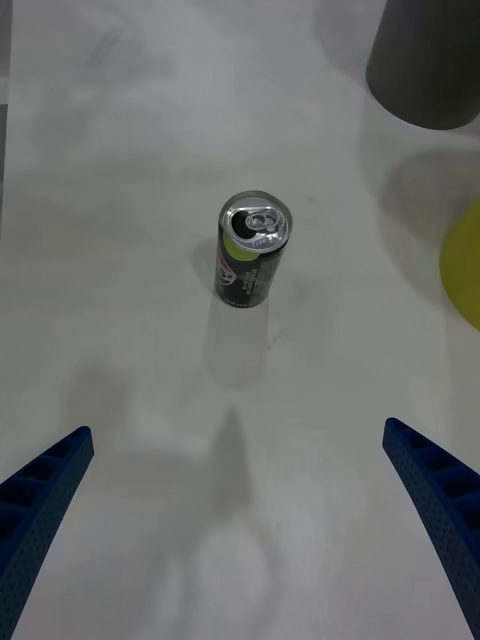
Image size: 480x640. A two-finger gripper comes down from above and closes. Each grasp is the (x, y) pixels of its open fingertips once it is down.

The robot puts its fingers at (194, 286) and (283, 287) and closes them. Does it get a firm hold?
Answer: No

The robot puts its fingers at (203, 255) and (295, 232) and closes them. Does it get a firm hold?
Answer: Yes

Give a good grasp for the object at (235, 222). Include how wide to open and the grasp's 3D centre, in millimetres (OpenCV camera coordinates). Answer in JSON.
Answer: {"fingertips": [[203, 231], [296, 255]], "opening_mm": 73, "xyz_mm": [11, -60, 298]}

